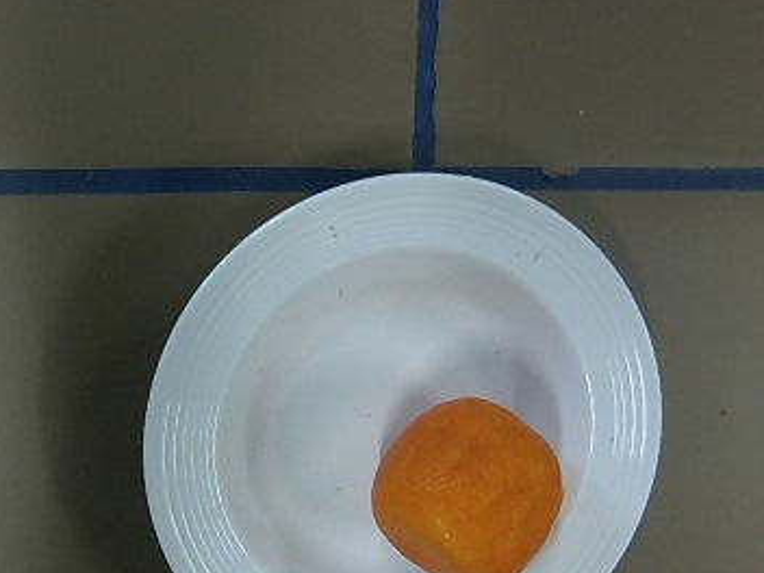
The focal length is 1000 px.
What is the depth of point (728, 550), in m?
0.493
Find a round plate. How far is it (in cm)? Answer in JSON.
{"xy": [400, 294], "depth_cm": 42.8}
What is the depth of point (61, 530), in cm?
43.5
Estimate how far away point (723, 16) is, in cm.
44.5
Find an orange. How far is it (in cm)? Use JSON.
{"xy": [467, 485], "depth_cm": 40.2}
